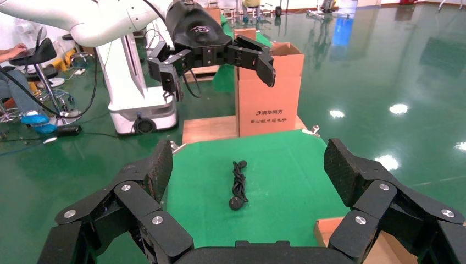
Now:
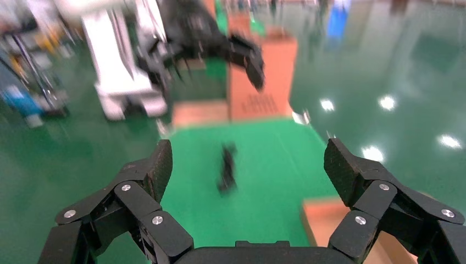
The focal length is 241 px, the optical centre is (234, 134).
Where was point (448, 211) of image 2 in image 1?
on the gripper
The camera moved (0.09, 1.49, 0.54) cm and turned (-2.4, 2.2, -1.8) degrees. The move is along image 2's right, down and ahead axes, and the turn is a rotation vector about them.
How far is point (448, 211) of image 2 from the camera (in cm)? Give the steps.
In image 1: it moves with the camera, so can't triangulate
Estimated depth ≈ 9.0 cm
